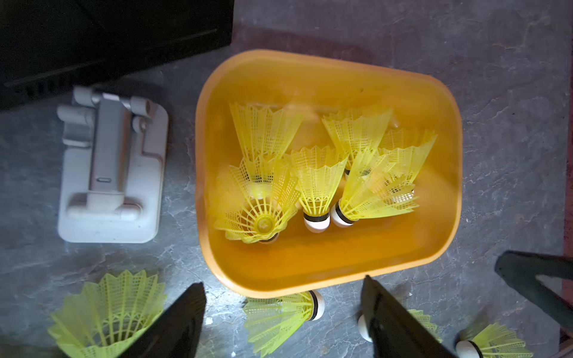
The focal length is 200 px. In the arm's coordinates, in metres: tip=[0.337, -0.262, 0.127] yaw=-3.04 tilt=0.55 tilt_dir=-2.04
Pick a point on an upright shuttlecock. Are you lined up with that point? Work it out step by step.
Upright shuttlecock: pixel (261, 222)
Going straight down, the gripper lands at: (256, 242)
Error right in the image ≈ 0.006 m
Error up in the image ≈ 0.013 m
Image right, in the arm's axes = (cos(yaw), sin(yaw)) = (cos(-3.04), sin(-3.04)) = (-0.995, -0.101)
Image up, in the arm's axes = (-sin(yaw), cos(yaw)) = (0.101, -0.995)
Move = error right × image right + error up × image up = 0.006 × (-0.995, -0.101) + 0.013 × (0.101, -0.995) = (-0.005, -0.014) m
Goal = tip + move = (0.337, -0.262) + (-0.005, -0.014) = (0.332, -0.276) m
Distance to move = √((-0.005)² + (-0.014)²) = 0.015 m
Lined up (within 0.02 m)? 0.015 < 0.02, so yes
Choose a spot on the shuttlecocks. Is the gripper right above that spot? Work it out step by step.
Shuttlecocks: pixel (316, 183)
Going straight down, the gripper lands at: (256, 242)
Error right in the image ≈ 0.049 m
Error up in the image ≈ 0.044 m
Image right, in the arm's axes = (cos(yaw), sin(yaw)) = (cos(-3.04), sin(-3.04)) = (-0.995, -0.101)
Image up, in the arm's axes = (-sin(yaw), cos(yaw)) = (0.101, -0.995)
Move = error right × image right + error up × image up = 0.049 × (-0.995, -0.101) + 0.044 × (0.101, -0.995) = (-0.044, -0.049) m
Goal = tip + move = (0.337, -0.262) + (-0.044, -0.049) = (0.293, -0.311) m
Distance to move = √((-0.044)² + (-0.049)²) = 0.066 m
Lined up (within 0.02 m)? 0.066 ≥ 0.02, so no
